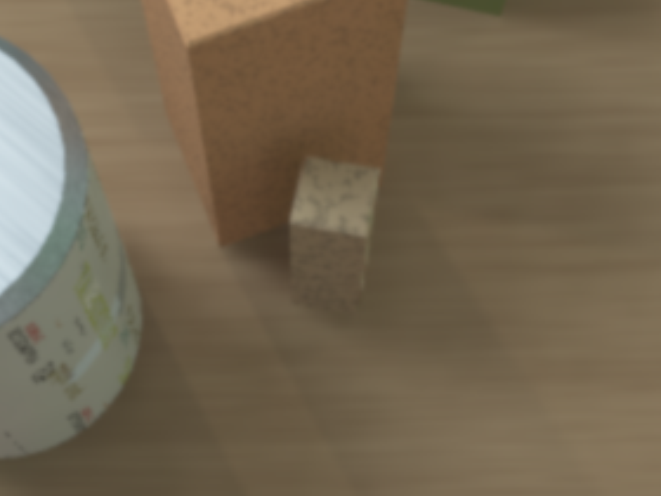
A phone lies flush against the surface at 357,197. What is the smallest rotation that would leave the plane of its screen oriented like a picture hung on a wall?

89°

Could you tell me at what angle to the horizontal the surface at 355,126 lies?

90°

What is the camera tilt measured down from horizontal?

71°

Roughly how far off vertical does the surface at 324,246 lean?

0°

